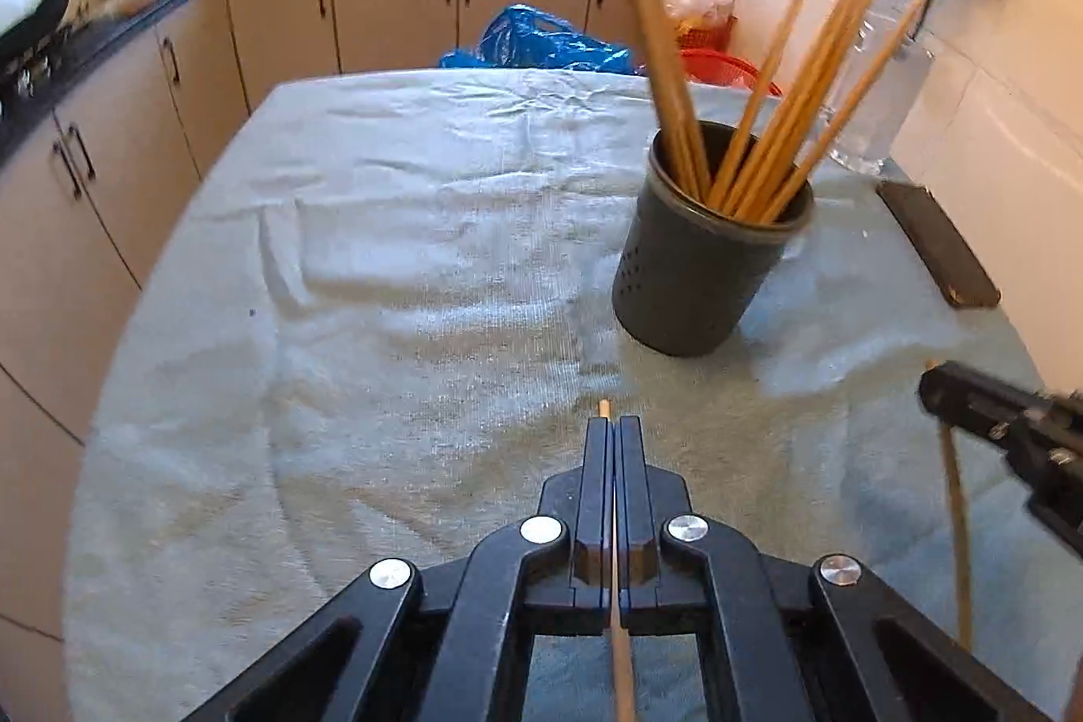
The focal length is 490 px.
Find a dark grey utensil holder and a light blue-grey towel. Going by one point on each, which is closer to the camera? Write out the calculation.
Dark grey utensil holder: at (701, 253), depth ≈ 20.6 cm
Light blue-grey towel: at (381, 293), depth ≈ 25.5 cm
Depths: 20.6 < 25.5
Closer to the camera: dark grey utensil holder
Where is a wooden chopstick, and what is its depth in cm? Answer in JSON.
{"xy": [622, 664], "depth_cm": 15.6}
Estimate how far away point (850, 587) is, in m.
0.06
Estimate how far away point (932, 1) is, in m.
0.48
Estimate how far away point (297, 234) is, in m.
0.27
